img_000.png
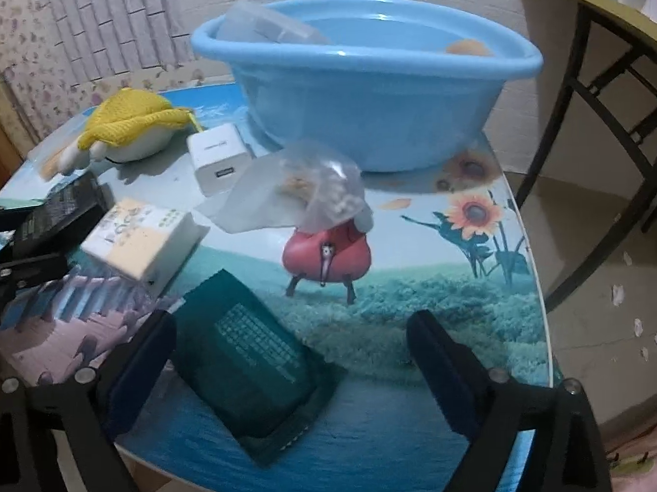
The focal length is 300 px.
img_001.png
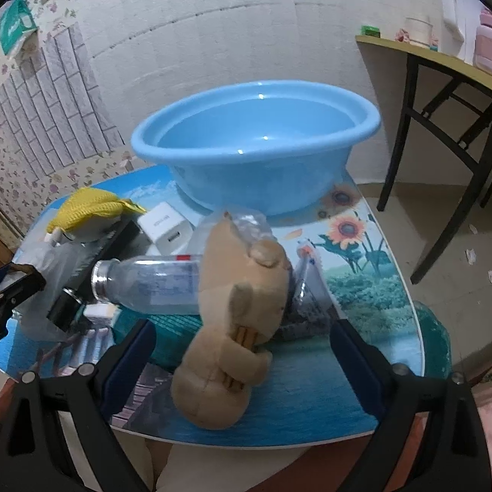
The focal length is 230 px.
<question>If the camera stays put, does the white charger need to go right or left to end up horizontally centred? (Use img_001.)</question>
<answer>right</answer>
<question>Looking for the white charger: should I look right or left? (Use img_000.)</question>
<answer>left</answer>
